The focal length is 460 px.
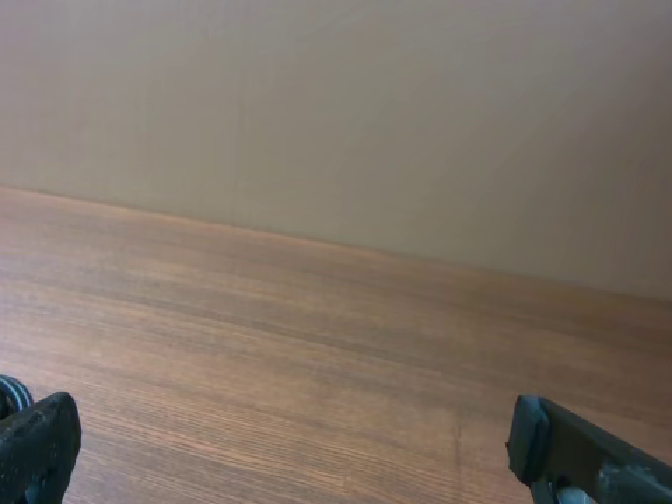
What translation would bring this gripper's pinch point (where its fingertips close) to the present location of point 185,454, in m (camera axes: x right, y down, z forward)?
(-0.094, 0.101, 0.202)

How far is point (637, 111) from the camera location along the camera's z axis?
536mm

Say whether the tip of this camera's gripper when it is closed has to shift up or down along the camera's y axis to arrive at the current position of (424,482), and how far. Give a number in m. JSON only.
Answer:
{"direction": "down", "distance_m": 0.119}

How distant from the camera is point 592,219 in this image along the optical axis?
588 mm

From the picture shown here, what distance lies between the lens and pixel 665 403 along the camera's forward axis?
0.42 metres

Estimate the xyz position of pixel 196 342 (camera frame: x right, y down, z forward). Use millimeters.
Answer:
(-126, 82, 402)

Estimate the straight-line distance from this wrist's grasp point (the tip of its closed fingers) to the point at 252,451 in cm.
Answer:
24.1

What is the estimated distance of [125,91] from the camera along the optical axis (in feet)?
1.96

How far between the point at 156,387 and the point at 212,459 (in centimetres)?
8.3

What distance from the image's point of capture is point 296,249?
23.67 inches

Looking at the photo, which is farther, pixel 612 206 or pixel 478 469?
pixel 612 206

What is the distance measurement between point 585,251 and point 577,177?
10.0 centimetres

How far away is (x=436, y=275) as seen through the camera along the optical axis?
590 millimetres

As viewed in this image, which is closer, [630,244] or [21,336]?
[21,336]

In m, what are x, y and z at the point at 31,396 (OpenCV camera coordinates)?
(-0.225, 0.107, 0.318)

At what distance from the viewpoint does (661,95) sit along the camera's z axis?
527 mm

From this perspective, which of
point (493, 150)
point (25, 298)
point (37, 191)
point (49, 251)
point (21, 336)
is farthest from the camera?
point (37, 191)

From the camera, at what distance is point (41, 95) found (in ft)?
2.01

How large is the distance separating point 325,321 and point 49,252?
33.6cm

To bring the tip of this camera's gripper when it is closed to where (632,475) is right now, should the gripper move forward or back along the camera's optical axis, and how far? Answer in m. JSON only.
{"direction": "back", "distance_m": 0.027}

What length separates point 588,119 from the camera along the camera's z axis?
1.787 feet

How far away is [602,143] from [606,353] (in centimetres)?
24.5

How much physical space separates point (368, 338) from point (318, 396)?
0.10 meters

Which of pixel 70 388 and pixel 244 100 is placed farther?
pixel 244 100

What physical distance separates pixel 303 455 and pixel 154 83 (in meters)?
0.51

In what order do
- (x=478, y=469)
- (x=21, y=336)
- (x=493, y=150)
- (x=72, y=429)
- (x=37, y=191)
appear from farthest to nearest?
(x=37, y=191) > (x=493, y=150) > (x=21, y=336) > (x=478, y=469) > (x=72, y=429)

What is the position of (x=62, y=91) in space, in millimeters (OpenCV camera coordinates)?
(-385, -226, 607)
